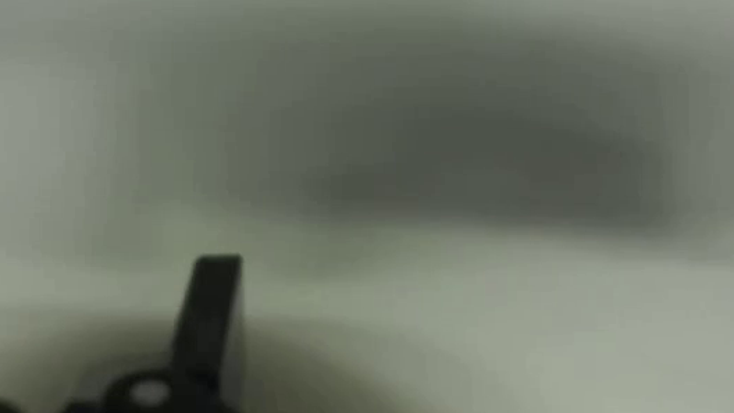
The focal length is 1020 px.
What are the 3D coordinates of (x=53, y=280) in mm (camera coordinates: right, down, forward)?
(-58, 14, 185)

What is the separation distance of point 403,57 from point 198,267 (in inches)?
2.15

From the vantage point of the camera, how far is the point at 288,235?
186 millimetres

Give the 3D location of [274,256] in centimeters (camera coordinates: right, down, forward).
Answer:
(-1.7, 0.9, 18.7)

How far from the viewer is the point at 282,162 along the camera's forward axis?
0.181 m

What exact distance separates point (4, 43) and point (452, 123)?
7.9 centimetres

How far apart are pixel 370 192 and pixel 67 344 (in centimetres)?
6.4

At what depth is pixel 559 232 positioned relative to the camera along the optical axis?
0.190 metres

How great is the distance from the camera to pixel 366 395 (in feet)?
0.650

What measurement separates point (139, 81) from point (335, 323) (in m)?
0.058

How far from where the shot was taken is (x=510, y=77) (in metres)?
0.180

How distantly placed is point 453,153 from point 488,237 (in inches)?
0.69

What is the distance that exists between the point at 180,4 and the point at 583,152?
76 millimetres

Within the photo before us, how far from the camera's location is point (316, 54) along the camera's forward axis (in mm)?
175

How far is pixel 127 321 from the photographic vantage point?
0.189 m

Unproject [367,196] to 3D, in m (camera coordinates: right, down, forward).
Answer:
(0.000, -0.002, 0.185)

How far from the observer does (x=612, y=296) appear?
0.195 meters

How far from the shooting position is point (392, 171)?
184mm
